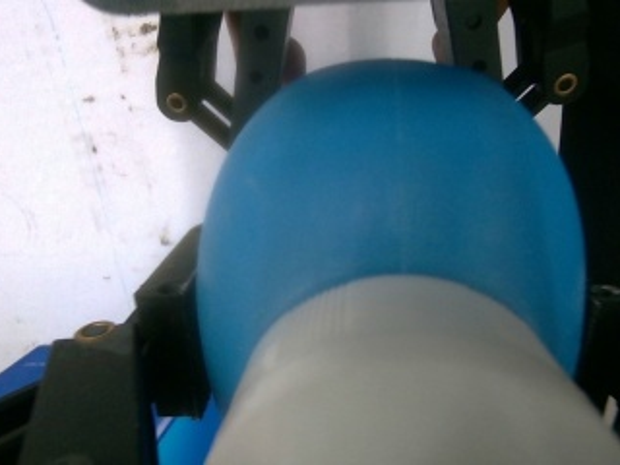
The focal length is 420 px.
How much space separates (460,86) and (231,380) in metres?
0.07

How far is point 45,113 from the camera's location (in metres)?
0.28

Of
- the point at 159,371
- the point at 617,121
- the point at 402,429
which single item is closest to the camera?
the point at 402,429

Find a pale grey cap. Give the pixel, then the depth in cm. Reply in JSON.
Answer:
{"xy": [405, 378], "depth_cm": 5.2}

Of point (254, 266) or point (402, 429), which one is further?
point (254, 266)

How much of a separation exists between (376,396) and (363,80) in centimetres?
6.3

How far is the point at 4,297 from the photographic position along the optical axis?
0.33 meters

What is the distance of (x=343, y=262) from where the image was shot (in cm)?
7.5

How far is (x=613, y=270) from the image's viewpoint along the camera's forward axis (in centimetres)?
36.3

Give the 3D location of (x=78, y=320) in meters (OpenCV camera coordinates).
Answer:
(-0.180, 0.069, 0.331)

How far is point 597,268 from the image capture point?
0.36m

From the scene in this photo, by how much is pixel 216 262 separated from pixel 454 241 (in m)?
0.05

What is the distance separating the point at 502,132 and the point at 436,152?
0.01m

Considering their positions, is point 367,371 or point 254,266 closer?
point 367,371

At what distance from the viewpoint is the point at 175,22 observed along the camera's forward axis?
9.1 cm

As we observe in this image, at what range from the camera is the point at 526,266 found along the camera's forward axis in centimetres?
7.6

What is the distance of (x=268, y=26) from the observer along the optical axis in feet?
0.30

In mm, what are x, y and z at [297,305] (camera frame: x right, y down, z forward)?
(-2, 13, 75)
